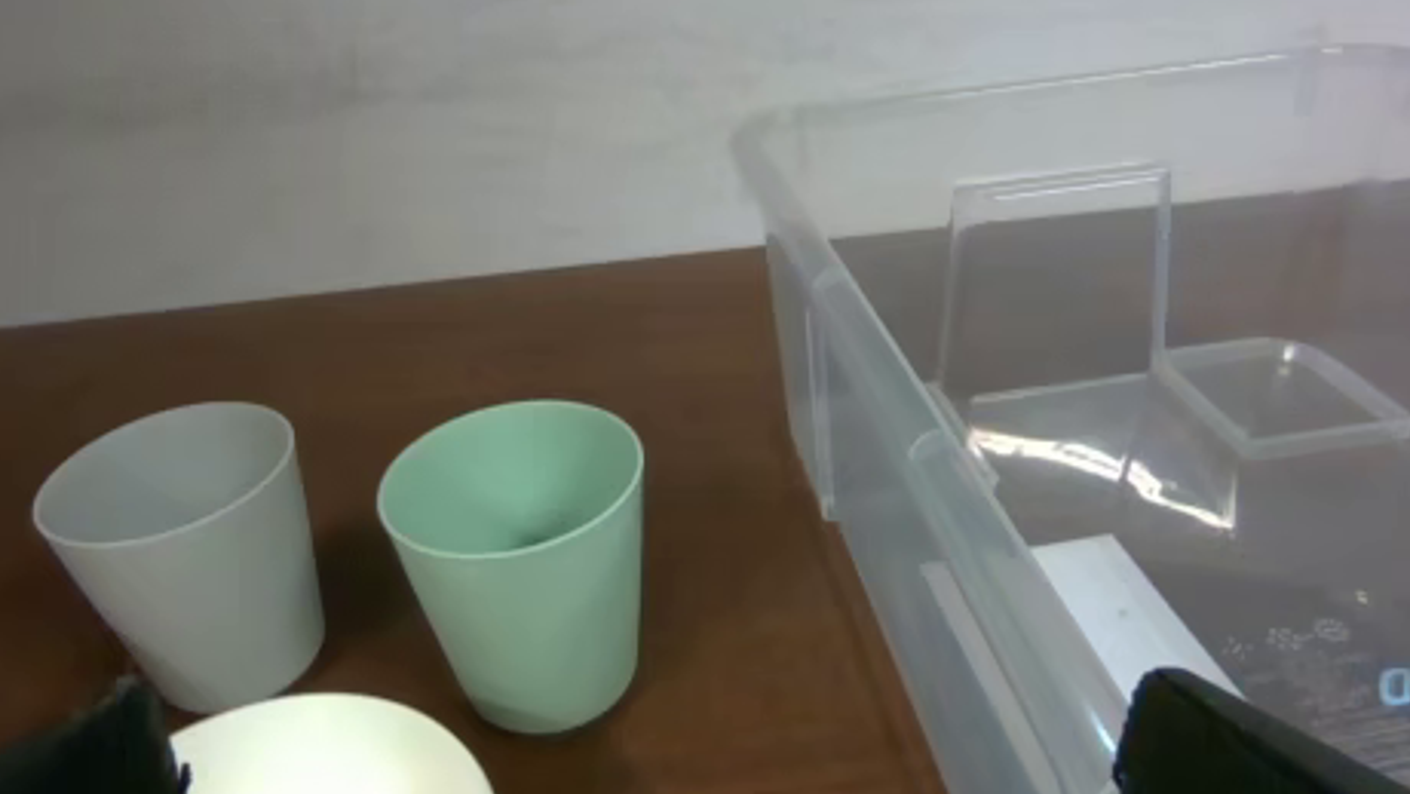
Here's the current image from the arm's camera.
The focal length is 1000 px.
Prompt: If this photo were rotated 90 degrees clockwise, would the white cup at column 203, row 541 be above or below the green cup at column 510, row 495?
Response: above

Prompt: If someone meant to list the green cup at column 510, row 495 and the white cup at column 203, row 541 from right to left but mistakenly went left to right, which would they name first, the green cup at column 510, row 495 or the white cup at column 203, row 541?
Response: the white cup

